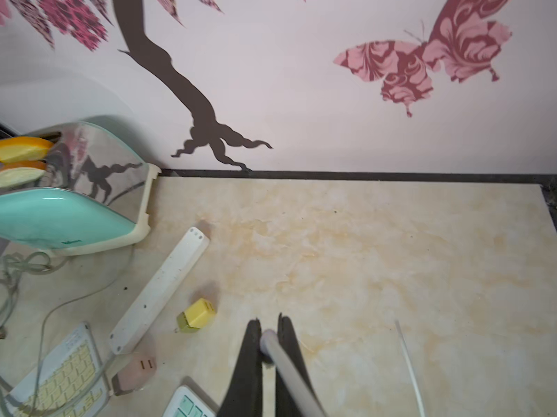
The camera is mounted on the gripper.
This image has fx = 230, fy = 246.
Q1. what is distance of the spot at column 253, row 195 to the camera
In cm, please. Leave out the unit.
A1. 48.5

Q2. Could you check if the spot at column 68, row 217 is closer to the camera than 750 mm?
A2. yes

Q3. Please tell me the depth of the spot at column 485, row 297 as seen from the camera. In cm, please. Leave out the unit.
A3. 34.1

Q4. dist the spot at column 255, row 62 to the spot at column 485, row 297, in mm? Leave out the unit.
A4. 442

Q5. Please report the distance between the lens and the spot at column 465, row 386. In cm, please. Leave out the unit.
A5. 30.5

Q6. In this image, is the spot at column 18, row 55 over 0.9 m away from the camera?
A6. no

